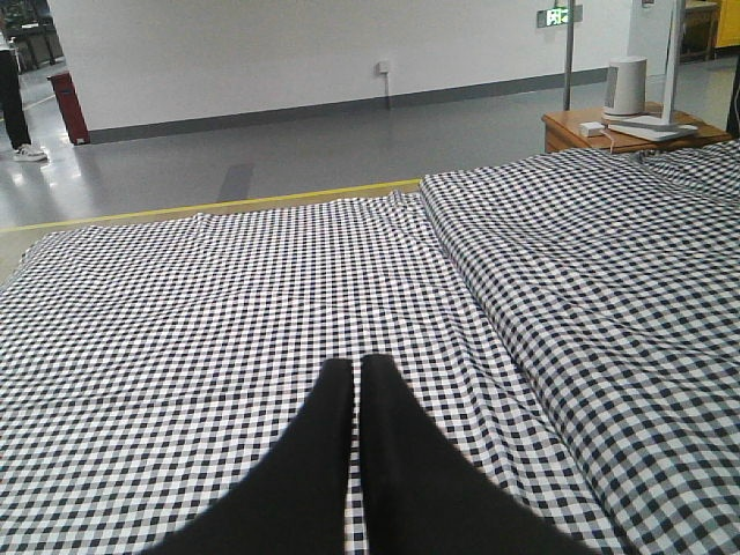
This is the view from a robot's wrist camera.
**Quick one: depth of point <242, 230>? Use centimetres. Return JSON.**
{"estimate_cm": 139.7}

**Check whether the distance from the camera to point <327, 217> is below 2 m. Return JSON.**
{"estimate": true}

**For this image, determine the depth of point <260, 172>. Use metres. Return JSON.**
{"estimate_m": 3.548}

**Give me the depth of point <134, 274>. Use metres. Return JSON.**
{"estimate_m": 1.233}

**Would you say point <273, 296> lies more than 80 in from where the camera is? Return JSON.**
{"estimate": false}

